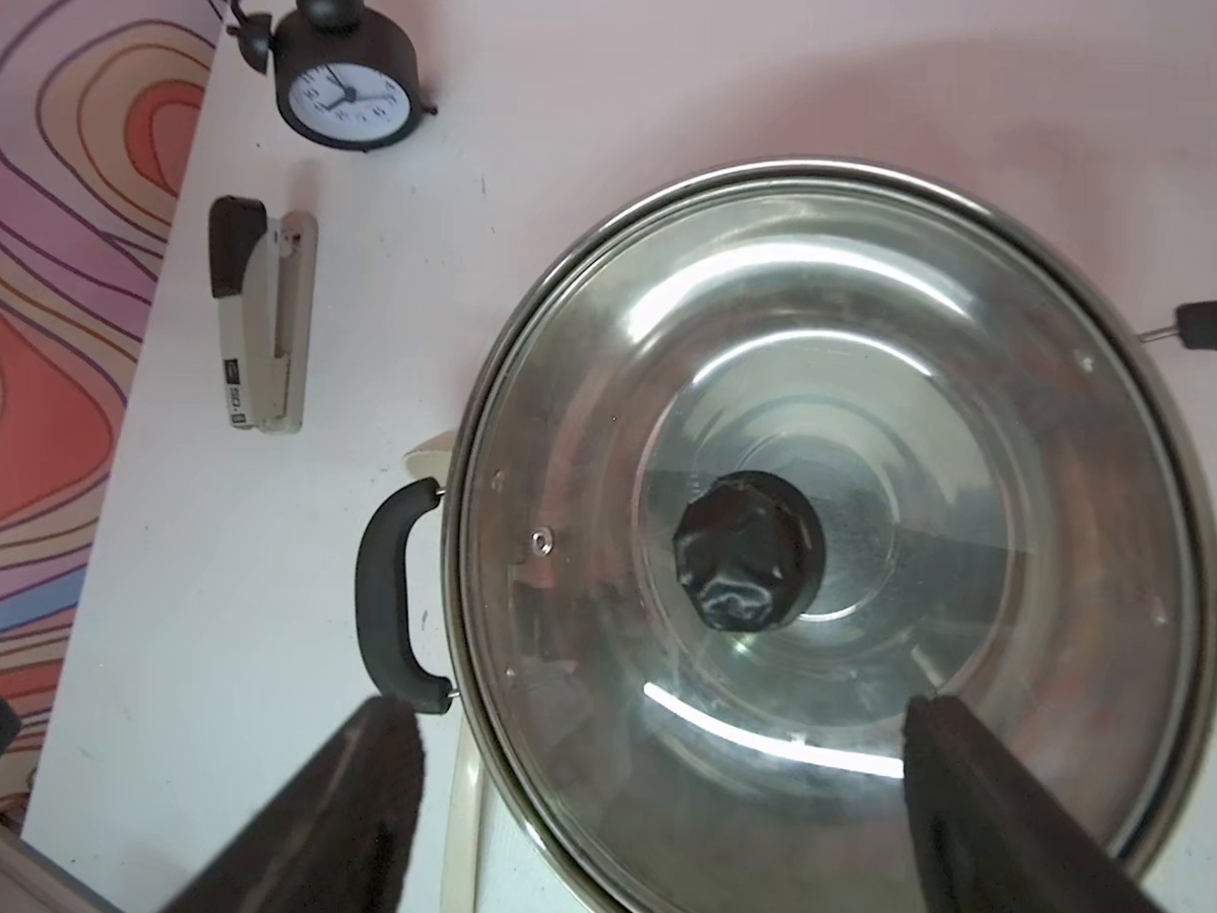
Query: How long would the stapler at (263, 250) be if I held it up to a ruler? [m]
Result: 0.15 m.
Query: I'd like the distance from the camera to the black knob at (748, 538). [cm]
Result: 19 cm.
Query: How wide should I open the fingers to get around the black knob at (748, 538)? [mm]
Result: 44 mm.
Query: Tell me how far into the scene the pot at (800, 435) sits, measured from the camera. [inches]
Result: 14 in.
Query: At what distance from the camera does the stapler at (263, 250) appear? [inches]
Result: 18 in.
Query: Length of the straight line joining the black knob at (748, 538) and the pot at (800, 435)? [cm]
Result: 17 cm.
